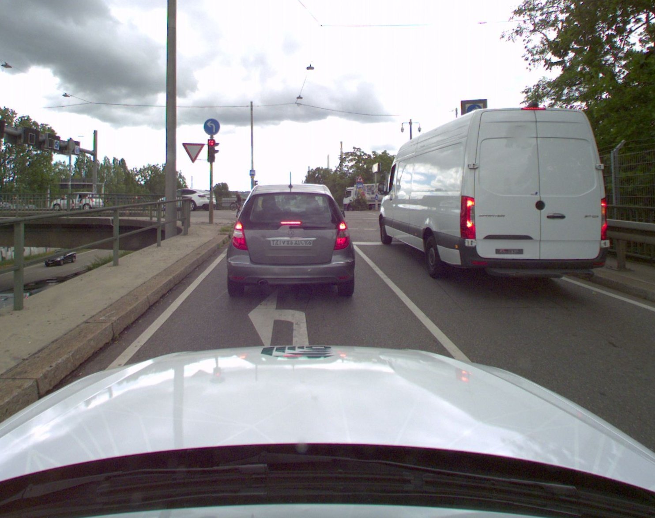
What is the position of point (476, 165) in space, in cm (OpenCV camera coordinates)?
(192, -121, 562)

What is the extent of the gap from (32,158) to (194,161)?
74.5 metres

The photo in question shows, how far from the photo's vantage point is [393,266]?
330 inches

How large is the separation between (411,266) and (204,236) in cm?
586

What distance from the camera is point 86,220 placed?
16513mm

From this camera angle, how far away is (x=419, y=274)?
7681 mm

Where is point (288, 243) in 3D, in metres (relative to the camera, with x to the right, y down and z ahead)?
(-0.53, -0.21, 5.72)

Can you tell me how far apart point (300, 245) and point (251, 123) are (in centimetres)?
4241

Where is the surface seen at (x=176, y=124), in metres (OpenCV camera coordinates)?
(-4.35, -3.79, 11.61)

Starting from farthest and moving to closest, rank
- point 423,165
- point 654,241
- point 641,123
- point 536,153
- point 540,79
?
point 540,79 → point 641,123 → point 423,165 → point 654,241 → point 536,153

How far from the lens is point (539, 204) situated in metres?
5.62

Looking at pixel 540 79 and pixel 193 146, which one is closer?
pixel 193 146

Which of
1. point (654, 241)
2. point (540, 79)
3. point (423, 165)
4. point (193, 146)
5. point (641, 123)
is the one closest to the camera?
point (654, 241)

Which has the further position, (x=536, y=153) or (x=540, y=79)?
(x=540, y=79)

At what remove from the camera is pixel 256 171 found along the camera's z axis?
42608 millimetres

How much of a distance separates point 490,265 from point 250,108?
43304 mm

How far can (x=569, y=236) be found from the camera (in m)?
5.74

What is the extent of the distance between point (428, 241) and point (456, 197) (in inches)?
61.5

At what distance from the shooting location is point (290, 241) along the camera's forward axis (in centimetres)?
563

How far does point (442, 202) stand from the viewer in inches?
268

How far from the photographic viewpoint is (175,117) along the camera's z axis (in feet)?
37.4

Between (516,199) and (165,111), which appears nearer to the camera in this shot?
(516,199)

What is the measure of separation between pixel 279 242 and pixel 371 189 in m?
43.4
